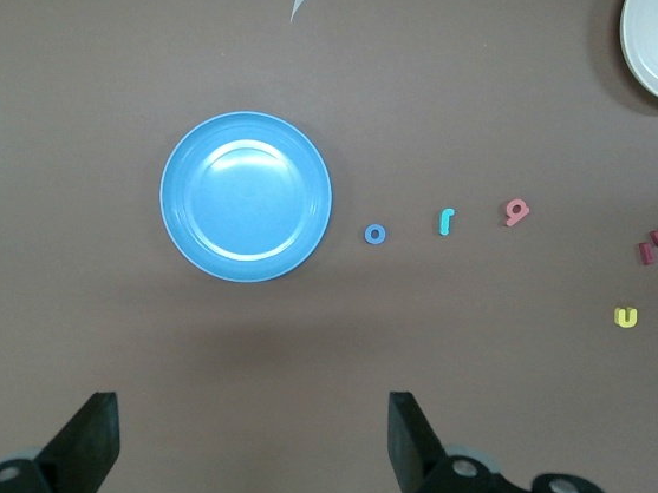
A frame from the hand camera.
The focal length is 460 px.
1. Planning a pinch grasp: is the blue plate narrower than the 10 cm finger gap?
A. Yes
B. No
B
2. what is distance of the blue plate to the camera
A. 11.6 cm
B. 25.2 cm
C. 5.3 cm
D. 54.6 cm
D
